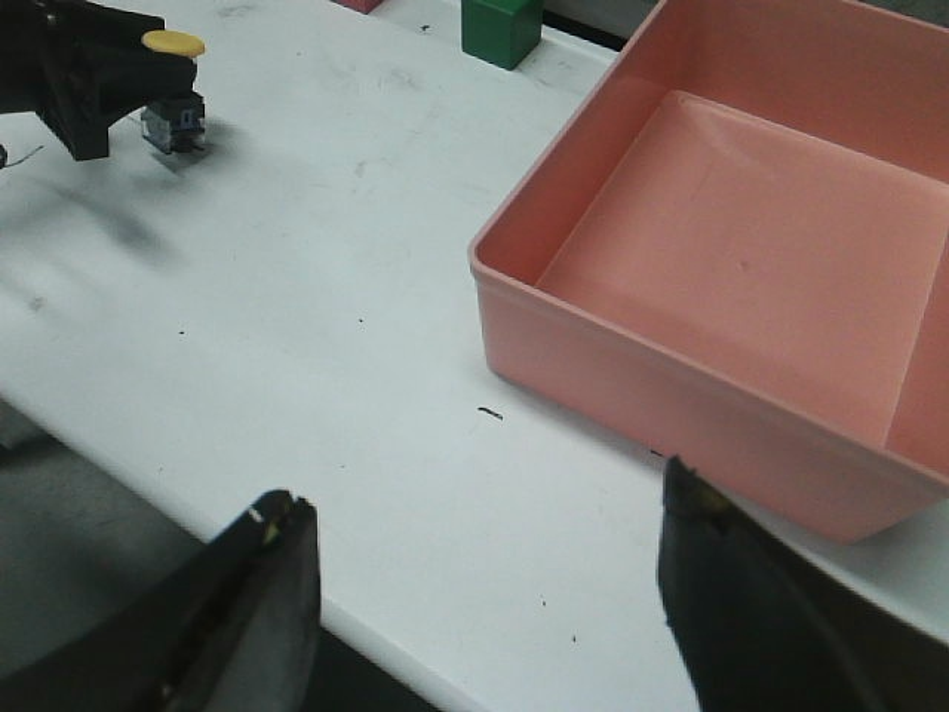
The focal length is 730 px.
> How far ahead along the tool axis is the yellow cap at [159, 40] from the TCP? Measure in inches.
15.5 in
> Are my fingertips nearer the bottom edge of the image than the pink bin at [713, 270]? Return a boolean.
true
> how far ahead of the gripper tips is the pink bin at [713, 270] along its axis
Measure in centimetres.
36.0 cm
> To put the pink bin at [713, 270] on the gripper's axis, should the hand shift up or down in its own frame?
down
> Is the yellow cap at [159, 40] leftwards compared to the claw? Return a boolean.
true
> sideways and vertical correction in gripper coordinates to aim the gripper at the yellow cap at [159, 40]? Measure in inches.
left: 7.8 in / up: 3.3 in
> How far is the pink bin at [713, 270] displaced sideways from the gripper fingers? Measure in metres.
right: 0.151 m
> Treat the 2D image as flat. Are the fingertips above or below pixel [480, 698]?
above
